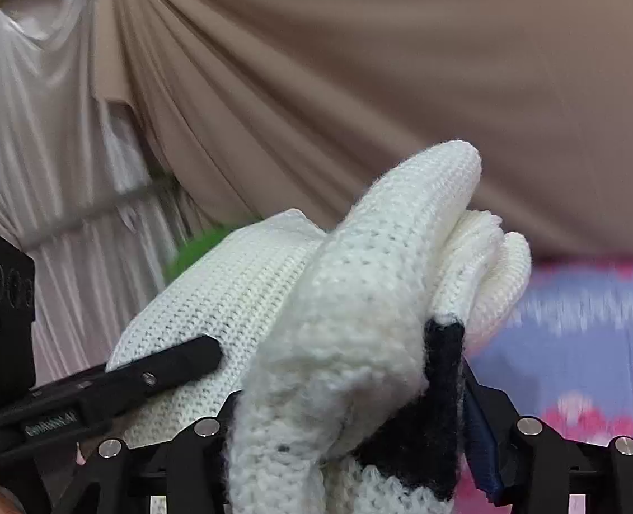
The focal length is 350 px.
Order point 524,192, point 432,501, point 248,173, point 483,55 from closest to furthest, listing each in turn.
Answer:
point 432,501
point 483,55
point 524,192
point 248,173

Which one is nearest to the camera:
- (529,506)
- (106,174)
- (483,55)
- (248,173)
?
(529,506)

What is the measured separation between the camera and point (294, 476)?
67 mm

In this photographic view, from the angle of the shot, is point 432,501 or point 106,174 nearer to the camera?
point 432,501

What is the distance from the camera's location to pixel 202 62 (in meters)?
0.539

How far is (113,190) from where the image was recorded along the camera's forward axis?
2.610 ft

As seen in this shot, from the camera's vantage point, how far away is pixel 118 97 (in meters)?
0.699

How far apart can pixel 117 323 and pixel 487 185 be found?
85.3 centimetres

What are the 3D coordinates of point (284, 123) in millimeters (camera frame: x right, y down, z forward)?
(-55, -213, 525)

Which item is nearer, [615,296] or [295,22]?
[615,296]

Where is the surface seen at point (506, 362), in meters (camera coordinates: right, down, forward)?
(0.215, 0.121, 0.342)

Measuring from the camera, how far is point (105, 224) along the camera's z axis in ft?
2.555

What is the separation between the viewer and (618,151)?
0.271m

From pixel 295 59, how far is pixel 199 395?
0.451 metres

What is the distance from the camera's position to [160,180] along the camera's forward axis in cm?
84.3

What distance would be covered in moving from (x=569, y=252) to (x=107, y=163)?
1.026 metres

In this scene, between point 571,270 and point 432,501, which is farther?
point 571,270

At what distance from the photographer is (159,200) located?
0.915m

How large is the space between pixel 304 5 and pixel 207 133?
1.154 ft

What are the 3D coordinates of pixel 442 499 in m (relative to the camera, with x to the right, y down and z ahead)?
(0.028, 0.057, 0.063)

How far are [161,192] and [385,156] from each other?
70.6 cm

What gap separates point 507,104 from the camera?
1.054 ft

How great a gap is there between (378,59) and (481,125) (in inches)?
5.81
